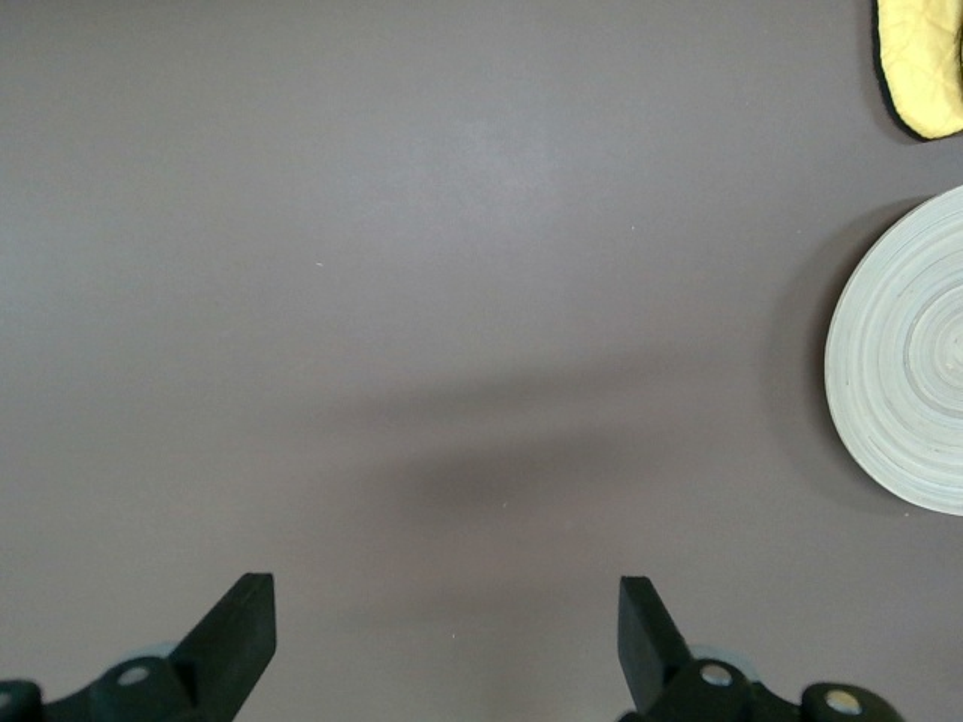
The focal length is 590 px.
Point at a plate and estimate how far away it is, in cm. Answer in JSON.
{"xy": [894, 345], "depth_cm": 50.2}
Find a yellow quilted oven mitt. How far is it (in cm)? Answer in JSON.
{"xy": [918, 59], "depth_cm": 46.7}
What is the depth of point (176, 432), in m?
0.555
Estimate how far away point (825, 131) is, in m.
0.496
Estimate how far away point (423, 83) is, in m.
0.496
